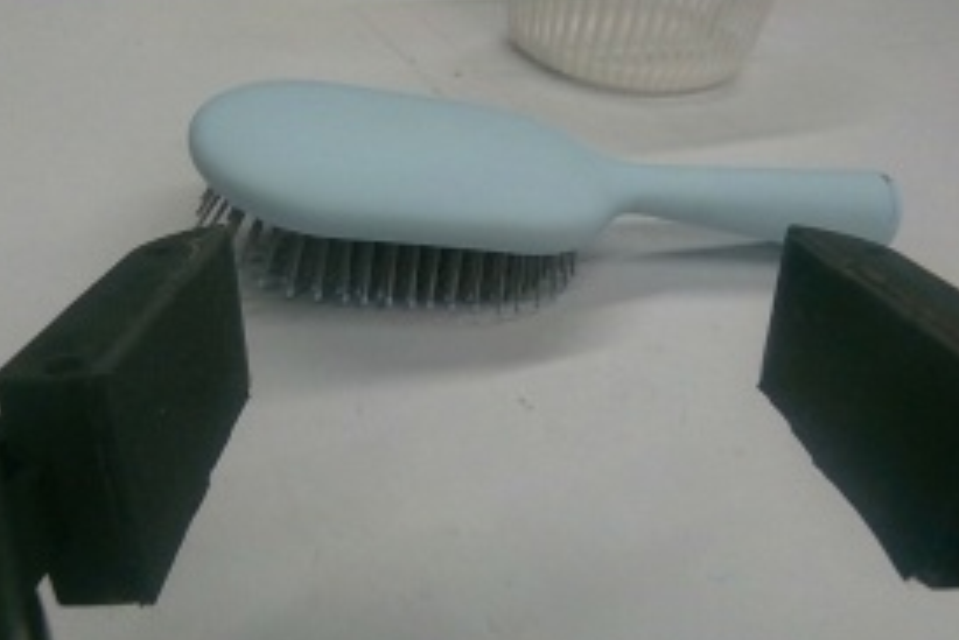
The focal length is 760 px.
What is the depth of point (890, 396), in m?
0.087
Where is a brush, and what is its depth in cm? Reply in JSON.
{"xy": [400, 197], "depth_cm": 19.0}
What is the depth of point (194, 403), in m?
0.091
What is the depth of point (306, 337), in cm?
20.3
